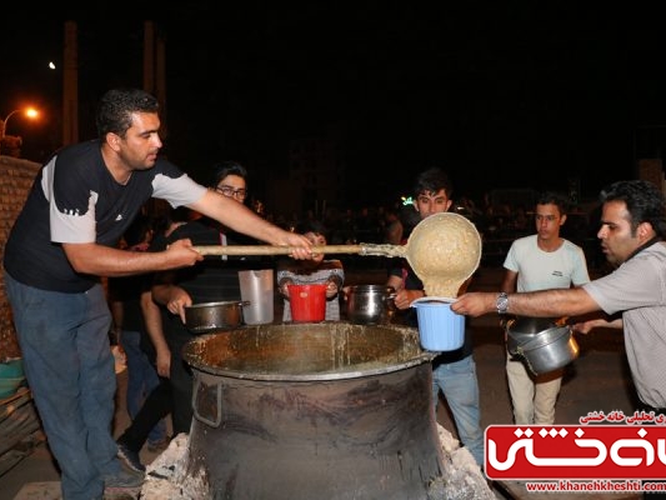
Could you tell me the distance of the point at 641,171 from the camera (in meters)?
13.7

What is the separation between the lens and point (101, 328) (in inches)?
127

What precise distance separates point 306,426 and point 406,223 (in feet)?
7.98

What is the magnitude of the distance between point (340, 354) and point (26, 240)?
182 centimetres

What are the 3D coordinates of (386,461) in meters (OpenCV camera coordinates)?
(0.23, 0.89, 2.42)

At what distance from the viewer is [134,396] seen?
5178mm

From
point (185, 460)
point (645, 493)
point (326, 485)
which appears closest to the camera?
point (326, 485)

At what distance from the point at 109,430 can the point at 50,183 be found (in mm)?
1427

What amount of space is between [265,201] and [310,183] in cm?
1752

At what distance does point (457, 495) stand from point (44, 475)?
11.7 feet

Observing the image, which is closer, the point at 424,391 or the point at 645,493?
the point at 424,391

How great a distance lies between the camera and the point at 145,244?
6.68m

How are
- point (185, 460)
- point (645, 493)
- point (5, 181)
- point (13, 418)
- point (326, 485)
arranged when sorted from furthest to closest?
point (5, 181) → point (13, 418) → point (645, 493) → point (185, 460) → point (326, 485)

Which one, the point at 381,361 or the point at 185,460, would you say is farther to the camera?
the point at 381,361

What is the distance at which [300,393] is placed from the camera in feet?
7.63

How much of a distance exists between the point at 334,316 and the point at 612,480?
2188mm

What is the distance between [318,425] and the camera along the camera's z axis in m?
2.34

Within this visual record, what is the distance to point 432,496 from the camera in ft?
8.22

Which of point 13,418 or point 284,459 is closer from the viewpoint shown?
point 284,459

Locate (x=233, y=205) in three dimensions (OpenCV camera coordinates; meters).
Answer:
(-0.60, -0.27, 3.48)

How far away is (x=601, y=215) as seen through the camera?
10.7 ft

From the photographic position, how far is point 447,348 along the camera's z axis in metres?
2.65

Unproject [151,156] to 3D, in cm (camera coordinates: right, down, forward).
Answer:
(-91, -47, 291)
